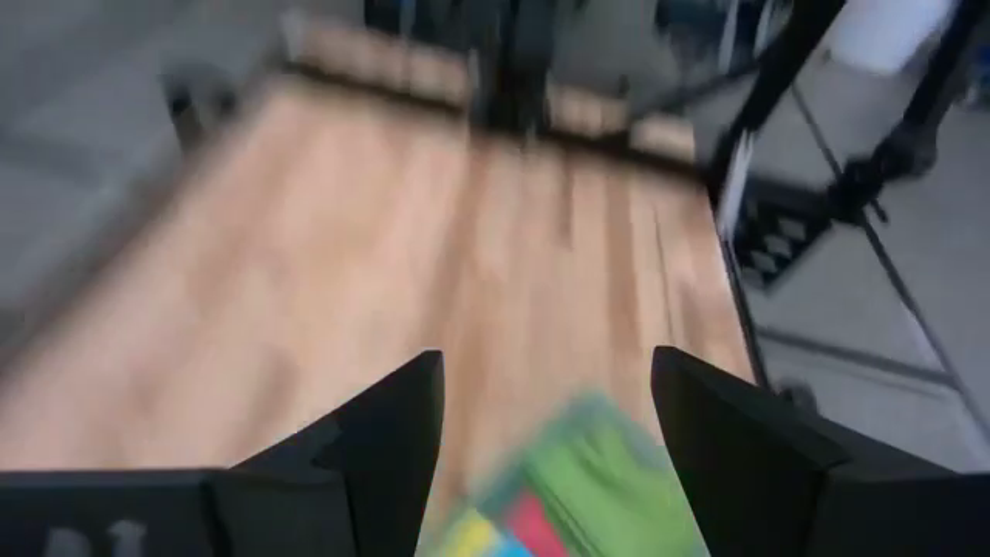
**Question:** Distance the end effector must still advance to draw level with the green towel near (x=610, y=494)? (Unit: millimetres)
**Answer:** 228

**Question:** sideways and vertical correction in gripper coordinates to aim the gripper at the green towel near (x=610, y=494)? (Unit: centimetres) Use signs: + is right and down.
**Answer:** [+7.9, +24.4]

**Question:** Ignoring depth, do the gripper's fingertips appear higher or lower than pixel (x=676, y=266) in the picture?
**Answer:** lower

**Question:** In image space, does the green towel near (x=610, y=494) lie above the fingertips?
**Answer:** no

